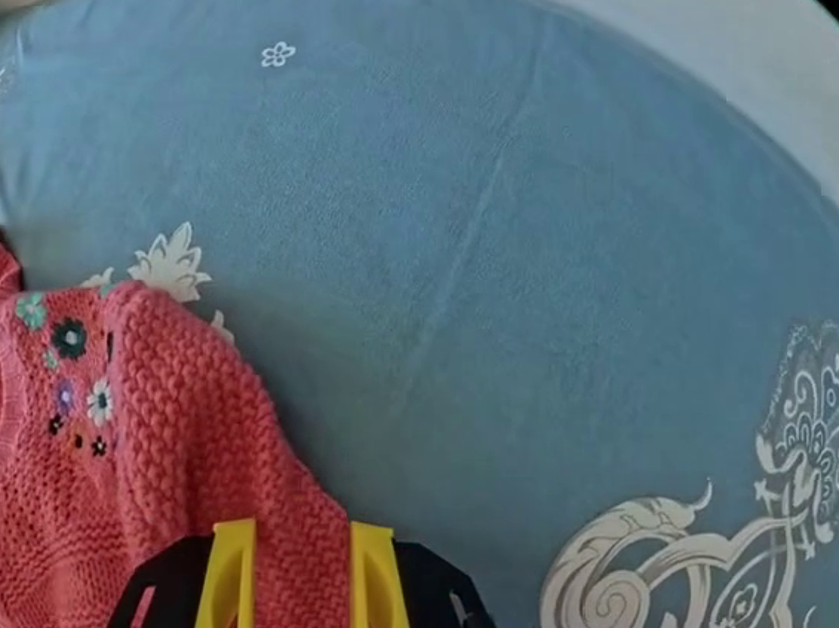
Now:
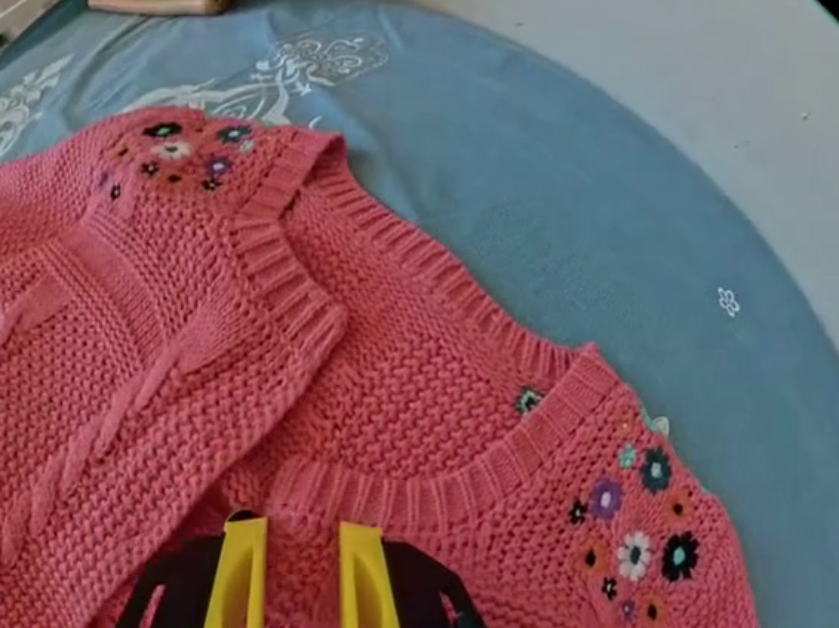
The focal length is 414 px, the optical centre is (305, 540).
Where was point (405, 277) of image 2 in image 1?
out of view
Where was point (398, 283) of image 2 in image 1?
out of view
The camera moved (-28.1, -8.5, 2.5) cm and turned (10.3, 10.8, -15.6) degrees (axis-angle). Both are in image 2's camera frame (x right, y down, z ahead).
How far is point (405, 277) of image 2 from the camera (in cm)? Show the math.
Same point in image 1: out of view, so can't triangulate
Estimated depth ≈ 20.4 cm
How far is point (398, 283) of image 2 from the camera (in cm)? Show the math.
Same point in image 1: out of view, so can't triangulate
Estimated depth ≈ 20.6 cm
